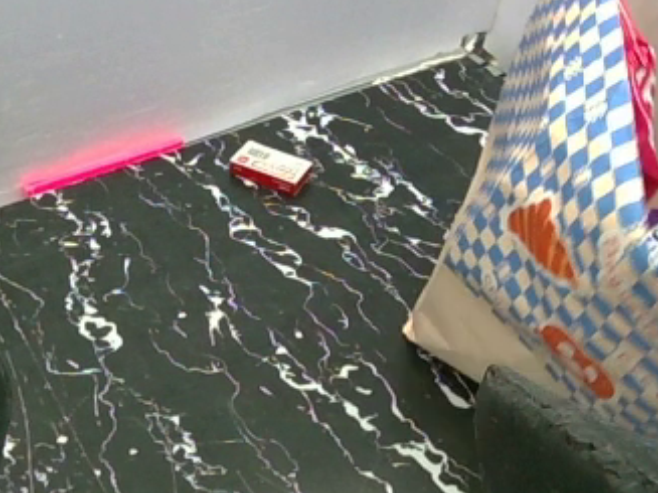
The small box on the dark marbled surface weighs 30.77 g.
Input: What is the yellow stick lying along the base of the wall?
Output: The stick along the base of the wall is bright pink, not yellow.
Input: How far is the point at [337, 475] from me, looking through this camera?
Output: 50.4 cm.
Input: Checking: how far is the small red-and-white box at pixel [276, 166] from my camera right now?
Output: 72.1 cm.
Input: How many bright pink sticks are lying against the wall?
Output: There is one bright pink stick against the wall.
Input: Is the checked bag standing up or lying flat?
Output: Standing up
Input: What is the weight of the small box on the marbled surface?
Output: 30.77 g
